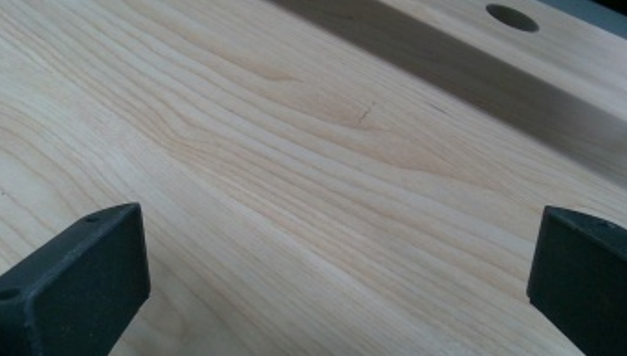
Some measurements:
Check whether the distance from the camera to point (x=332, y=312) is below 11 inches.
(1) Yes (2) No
1
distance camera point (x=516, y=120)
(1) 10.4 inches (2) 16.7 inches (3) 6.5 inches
1
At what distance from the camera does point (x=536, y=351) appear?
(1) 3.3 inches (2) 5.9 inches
2
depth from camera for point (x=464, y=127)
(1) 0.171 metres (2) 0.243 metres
2
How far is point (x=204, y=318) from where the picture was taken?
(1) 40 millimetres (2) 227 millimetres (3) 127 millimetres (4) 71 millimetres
3
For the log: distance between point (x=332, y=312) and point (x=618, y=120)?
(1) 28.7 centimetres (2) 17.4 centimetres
1
